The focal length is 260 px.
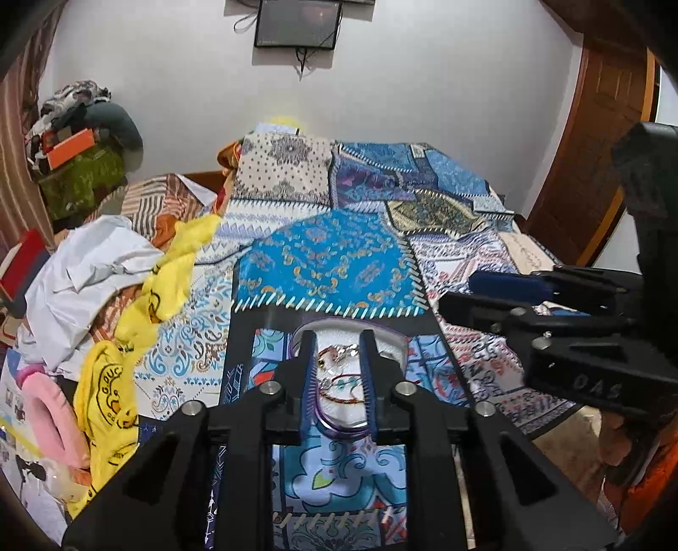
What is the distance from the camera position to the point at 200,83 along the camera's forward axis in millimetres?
956

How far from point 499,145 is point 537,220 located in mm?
791

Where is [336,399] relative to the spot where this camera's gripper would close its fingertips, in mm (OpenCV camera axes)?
(-3, 61, 50)

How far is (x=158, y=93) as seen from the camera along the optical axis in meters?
0.904

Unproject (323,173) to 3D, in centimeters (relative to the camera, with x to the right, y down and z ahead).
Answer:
(-4.0, -23.6, 58.9)

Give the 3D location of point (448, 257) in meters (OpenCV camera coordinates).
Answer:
(0.158, -0.024, 0.356)

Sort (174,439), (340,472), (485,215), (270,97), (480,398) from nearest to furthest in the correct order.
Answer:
(174,439) → (340,472) → (480,398) → (485,215) → (270,97)

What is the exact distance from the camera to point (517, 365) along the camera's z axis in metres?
0.196

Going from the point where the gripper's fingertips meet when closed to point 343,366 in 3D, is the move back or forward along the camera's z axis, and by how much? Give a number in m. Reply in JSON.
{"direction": "forward", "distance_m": 0.072}

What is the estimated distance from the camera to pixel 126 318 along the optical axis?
0.352 meters

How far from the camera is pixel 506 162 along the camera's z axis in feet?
5.191

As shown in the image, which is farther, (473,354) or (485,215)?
(485,215)

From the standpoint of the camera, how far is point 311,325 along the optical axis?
0.225 meters

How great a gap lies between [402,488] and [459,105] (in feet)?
5.891

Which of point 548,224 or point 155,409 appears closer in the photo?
point 155,409

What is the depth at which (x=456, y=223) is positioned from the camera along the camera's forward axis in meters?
0.501

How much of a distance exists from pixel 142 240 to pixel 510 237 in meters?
0.896

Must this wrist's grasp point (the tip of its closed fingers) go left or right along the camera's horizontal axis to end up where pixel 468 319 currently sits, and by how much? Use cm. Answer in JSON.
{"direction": "right", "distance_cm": 6.5}

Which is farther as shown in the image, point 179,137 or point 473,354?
point 179,137

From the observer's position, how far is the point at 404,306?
11.47 inches

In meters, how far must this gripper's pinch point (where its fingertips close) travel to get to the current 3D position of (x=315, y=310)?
0.132

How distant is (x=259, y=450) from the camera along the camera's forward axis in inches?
2.12

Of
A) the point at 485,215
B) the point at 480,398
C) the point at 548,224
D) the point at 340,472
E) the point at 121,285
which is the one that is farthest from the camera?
the point at 548,224

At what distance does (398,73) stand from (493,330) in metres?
1.535

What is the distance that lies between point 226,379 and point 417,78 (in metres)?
1.615

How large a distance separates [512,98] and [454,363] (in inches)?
77.23

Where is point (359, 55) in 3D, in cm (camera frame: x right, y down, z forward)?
(10.6, -114.7, 101.6)
